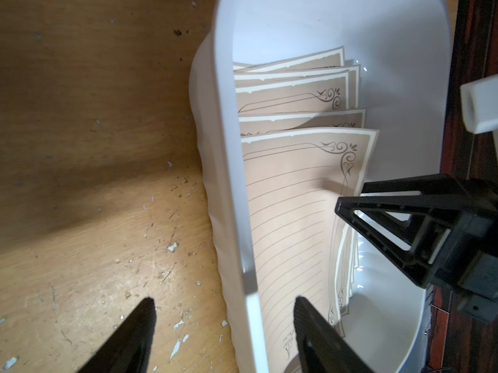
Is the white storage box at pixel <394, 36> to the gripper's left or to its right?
right
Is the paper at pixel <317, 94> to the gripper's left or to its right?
right
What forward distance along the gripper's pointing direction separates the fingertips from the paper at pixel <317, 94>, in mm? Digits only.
146
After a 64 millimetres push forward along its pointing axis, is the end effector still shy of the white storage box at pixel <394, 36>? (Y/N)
Y
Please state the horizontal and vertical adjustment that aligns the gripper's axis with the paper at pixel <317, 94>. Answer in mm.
89 to the right / 74 up
